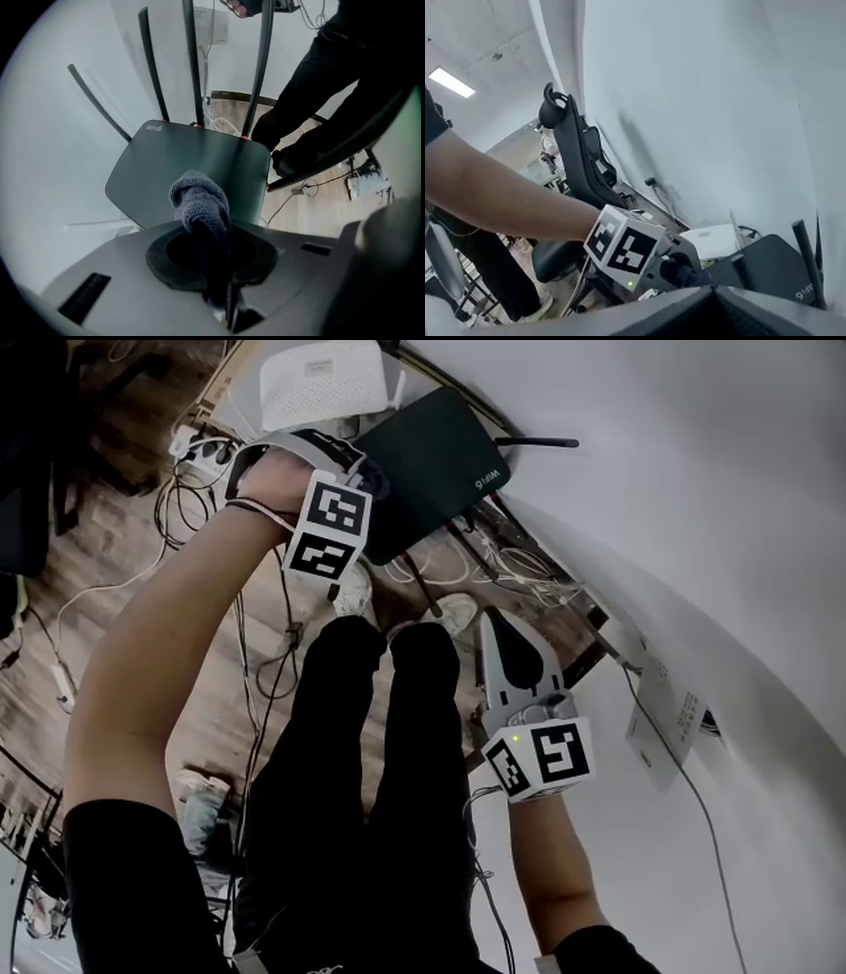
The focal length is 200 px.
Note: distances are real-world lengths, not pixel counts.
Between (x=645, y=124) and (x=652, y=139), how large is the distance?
76mm

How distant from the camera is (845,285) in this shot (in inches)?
4.16

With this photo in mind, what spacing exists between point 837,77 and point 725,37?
0.26 m

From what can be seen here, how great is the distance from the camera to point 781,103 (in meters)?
0.23

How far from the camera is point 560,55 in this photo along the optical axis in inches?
58.07

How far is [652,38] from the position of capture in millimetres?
476

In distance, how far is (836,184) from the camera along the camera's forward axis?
96mm

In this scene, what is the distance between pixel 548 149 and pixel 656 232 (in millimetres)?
4095

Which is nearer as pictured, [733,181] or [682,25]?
[682,25]

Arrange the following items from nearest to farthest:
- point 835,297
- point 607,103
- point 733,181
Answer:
1. point 835,297
2. point 733,181
3. point 607,103

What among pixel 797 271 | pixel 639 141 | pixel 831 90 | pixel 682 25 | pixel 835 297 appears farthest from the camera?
pixel 639 141

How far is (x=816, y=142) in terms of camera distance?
10.2 centimetres

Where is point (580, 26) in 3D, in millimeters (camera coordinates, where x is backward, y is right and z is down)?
(-1051, -352, -772)

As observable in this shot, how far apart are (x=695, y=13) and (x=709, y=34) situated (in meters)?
0.05

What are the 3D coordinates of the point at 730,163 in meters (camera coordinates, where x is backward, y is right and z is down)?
(-0.433, 0.223, -0.015)

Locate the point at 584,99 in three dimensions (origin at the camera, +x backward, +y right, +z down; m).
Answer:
(-2.401, -0.614, -0.789)

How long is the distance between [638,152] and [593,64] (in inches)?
23.35

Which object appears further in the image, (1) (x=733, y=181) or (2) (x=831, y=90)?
(1) (x=733, y=181)

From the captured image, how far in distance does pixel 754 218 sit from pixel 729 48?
40.6 centimetres

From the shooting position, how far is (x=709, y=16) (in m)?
0.28

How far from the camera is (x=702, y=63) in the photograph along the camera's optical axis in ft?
1.19

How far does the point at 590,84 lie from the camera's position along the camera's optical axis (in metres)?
1.58

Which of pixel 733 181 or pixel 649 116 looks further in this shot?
pixel 649 116
